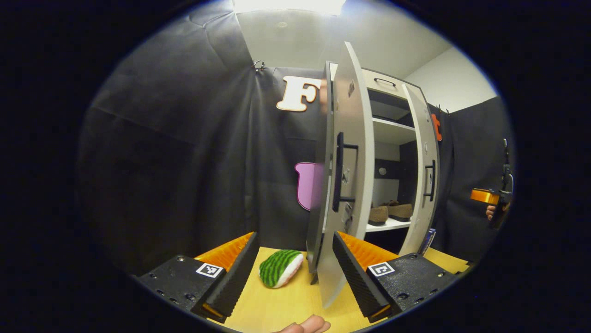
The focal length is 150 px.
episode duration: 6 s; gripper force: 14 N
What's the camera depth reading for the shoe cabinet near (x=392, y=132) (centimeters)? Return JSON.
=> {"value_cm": 55.5}
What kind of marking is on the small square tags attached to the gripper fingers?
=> Black-and-white printed marker pattern
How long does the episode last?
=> The episode lasts 6 seconds.
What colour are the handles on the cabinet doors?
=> The cabinet door handles are black.
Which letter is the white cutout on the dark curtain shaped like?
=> The letter F
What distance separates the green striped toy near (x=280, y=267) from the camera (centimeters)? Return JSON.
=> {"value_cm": 44.6}
